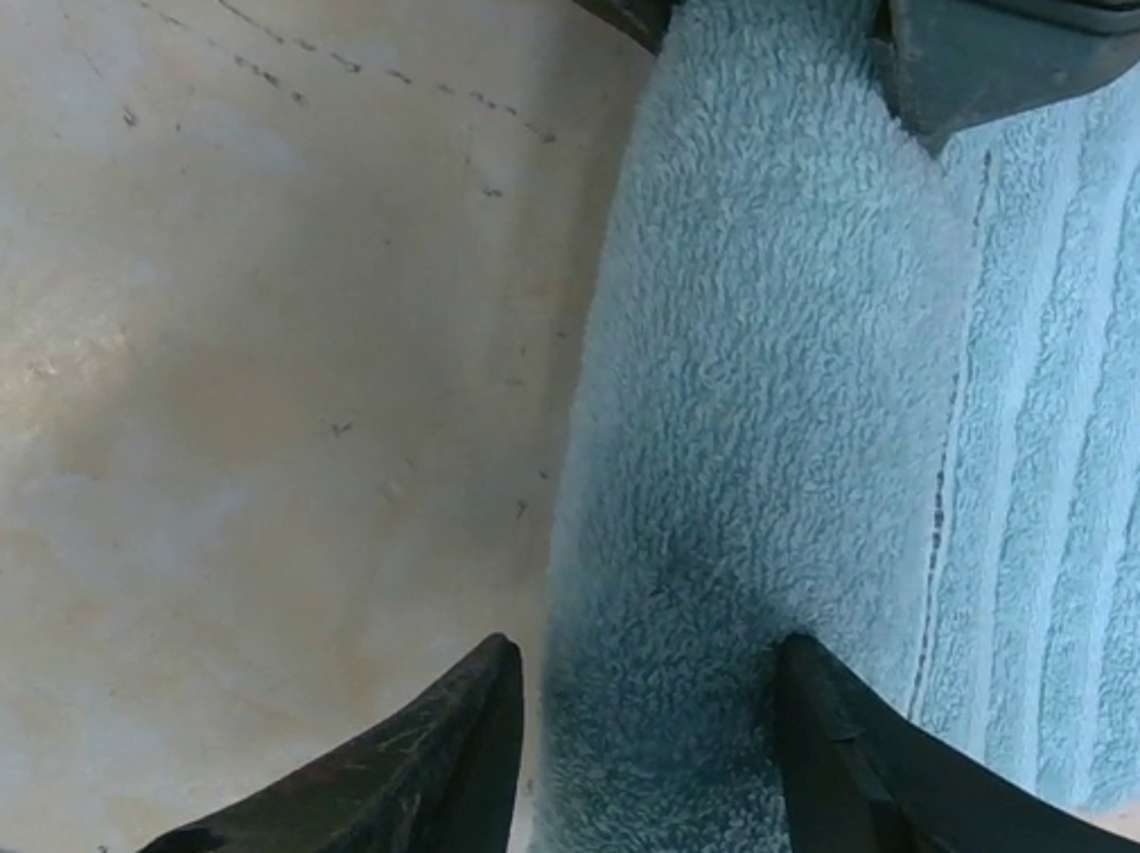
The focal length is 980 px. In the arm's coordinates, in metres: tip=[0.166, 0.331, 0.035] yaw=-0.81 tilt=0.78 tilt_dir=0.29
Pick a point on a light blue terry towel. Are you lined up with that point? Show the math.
Light blue terry towel: pixel (922, 371)
Going straight down, the gripper lands at: (654, 653)
Error right in the picture ≈ 0.034 m
Error up in the picture ≈ 0.043 m
Picture right, in the arm's axes = (cos(yaw), sin(yaw)) = (cos(-0.81), sin(-0.81)) = (0.689, -0.724)
Picture up, in the arm's axes = (-sin(yaw), cos(yaw)) = (0.724, 0.689)
Move = error right · picture right + error up · picture up = 0.034 · (0.689, -0.724) + 0.043 · (0.724, 0.689) = (0.055, 0.005) m
Target = tip + move = (0.166, 0.331) + (0.055, 0.005) = (0.221, 0.336) m
Length of the move = √(0.055² + 0.005²) = 0.055 m
Lined up (within 0.02 m)? 0.055 ≥ 0.02, so no
